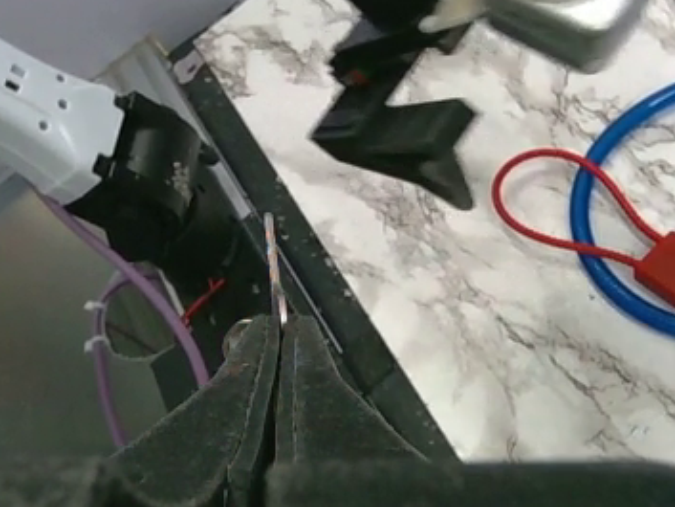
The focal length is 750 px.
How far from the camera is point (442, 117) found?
26.3cm

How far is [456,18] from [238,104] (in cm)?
42.7

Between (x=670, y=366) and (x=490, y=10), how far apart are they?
0.852 ft

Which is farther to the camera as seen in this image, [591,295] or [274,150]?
[274,150]

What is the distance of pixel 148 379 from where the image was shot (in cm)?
54.5

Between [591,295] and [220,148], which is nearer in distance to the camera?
[591,295]

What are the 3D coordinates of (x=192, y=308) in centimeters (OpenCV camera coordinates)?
(-10.7, 4.0, 55.1)

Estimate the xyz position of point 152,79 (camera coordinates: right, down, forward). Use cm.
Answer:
(-17.9, -16.8, 71.6)

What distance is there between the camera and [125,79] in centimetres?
73.6

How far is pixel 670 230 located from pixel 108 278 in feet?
1.37

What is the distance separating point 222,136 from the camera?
2.108 feet

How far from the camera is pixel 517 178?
49.9cm

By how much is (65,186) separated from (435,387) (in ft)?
0.82

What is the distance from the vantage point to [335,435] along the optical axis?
0.285 feet

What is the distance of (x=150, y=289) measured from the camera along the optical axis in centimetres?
56.4

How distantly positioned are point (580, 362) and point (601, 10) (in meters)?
0.27

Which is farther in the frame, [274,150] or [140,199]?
[274,150]

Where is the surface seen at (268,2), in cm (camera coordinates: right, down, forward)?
(-6.5, -23.5, 69.7)

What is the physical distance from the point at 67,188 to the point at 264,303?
160 mm

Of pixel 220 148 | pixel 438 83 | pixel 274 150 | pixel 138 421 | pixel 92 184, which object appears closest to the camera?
pixel 92 184

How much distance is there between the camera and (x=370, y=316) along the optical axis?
50.4 cm

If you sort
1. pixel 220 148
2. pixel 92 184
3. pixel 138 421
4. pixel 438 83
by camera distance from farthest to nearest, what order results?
1. pixel 220 148
2. pixel 438 83
3. pixel 138 421
4. pixel 92 184

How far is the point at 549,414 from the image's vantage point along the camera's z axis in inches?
16.58
